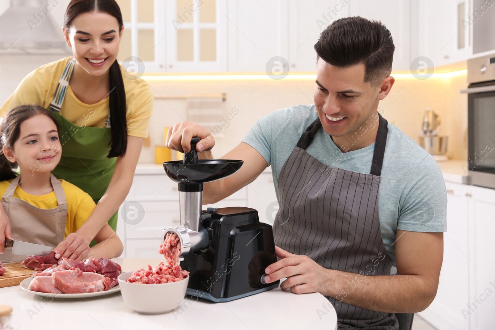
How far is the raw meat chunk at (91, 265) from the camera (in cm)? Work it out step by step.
Edge pixels: (84, 266), (101, 266)
Actual size ~ 4.2 cm
Size in pixels = 101 - 84 = 17 px
Focal length ~ 460 px
Depth = focal length * actual size / size in pixels = 460 * 4.2 / 17 = 113.6 cm
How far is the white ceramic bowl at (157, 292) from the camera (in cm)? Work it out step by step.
Edge pixels: (119, 285), (186, 288)
Actual size ~ 13.9 cm
Size in pixels = sqrt((186 - 119)**2 + (288 - 285)**2) = 67 px
Depth = focal length * actual size / size in pixels = 460 * 13.9 / 67 = 95.4 cm
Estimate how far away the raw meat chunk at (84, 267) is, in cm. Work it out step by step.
Edge pixels: (69, 268), (96, 271)
Actual size ~ 6.6 cm
Size in pixels = sqrt((96 - 69)**2 + (271 - 268)**2) = 27 px
Depth = focal length * actual size / size in pixels = 460 * 6.6 / 27 = 112.4 cm
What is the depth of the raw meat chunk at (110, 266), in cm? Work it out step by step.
Edge pixels: (97, 271), (120, 271)
Actual size ~ 5.9 cm
Size in pixels = 120 - 97 = 23 px
Depth = focal length * actual size / size in pixels = 460 * 5.9 / 23 = 118.0 cm
